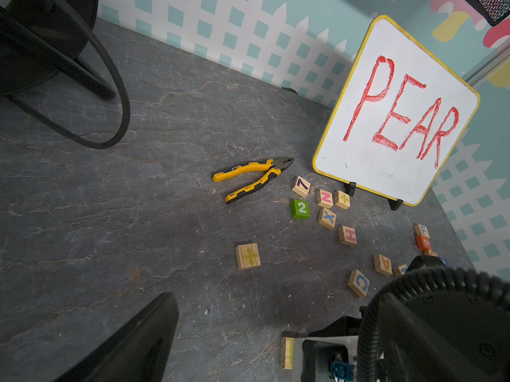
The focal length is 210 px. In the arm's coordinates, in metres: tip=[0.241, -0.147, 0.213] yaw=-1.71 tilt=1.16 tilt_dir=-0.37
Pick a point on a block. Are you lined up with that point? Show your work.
Block: at (382, 265)
Going straight down, the gripper lands at: (195, 334)
Offset right in the picture ~ 0.326 m
Offset up in the picture ~ 0.111 m
Picture right, in the arm's axes = (cos(yaw), sin(yaw)) = (cos(-1.71), sin(-1.71)) = (-0.139, -0.990)
Picture up, in the arm's axes = (-sin(yaw), cos(yaw)) = (0.990, -0.139)
Move = offset right * picture right + offset up * picture up = 0.326 * (-0.139, -0.990) + 0.111 * (0.990, -0.139) = (0.065, -0.338) m
Goal = tip + move = (0.241, -0.147) + (0.065, -0.338) = (0.306, -0.485) m
Distance to move = sqrt(0.065**2 + (-0.338)**2) = 0.344 m
Lined up (within 0.02 m)? 0.344 >= 0.02, so no
